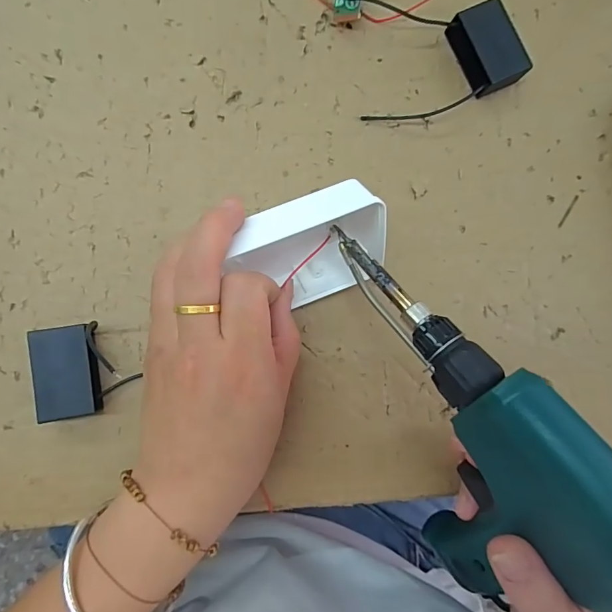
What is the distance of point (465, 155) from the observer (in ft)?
0.874

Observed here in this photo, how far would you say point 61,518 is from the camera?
0.722 feet

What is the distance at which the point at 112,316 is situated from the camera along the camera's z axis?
9.12 inches

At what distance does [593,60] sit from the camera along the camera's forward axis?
28.4cm

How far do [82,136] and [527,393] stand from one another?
25.8cm

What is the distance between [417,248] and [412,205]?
1.02 inches

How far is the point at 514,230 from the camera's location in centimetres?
26.8

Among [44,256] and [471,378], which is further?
[44,256]

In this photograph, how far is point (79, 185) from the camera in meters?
0.232

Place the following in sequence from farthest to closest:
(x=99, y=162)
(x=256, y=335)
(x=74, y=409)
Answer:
1. (x=99, y=162)
2. (x=74, y=409)
3. (x=256, y=335)

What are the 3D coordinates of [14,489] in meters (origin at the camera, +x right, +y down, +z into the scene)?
(-0.157, 0.099, 0.218)

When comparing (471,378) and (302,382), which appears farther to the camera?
(302,382)

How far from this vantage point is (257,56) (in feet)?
0.827

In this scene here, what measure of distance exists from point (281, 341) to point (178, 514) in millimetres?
90

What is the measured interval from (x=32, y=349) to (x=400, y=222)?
0.215 m

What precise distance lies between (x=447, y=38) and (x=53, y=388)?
0.308 meters

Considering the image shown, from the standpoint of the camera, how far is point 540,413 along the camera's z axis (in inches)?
6.42

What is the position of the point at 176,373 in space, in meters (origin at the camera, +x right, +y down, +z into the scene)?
(-0.055, 0.028, 0.173)

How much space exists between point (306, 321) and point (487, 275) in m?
0.115

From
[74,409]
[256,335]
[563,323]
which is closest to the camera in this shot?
[256,335]

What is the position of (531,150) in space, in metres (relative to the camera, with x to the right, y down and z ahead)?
(0.139, -0.097, 0.273)

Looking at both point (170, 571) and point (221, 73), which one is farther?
point (221, 73)

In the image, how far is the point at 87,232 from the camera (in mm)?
232
